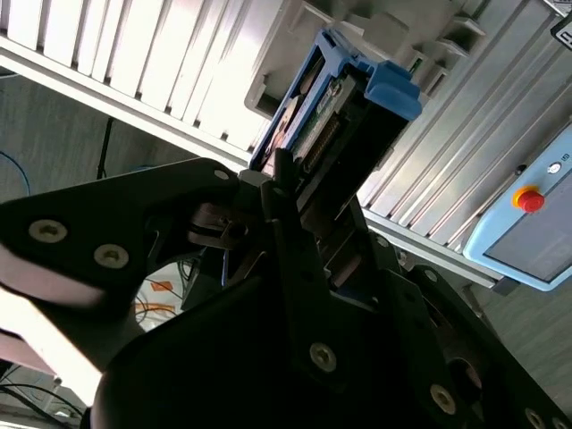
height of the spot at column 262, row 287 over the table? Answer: 40.2cm
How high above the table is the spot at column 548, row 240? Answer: 3.5cm
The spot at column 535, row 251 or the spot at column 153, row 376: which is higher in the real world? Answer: the spot at column 153, row 376
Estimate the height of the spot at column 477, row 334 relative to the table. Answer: 39.8cm
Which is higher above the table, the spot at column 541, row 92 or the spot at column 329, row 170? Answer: the spot at column 329, row 170
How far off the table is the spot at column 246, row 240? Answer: 37.3cm
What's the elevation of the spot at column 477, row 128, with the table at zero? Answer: 0.0cm
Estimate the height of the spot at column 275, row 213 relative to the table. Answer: 37.5cm
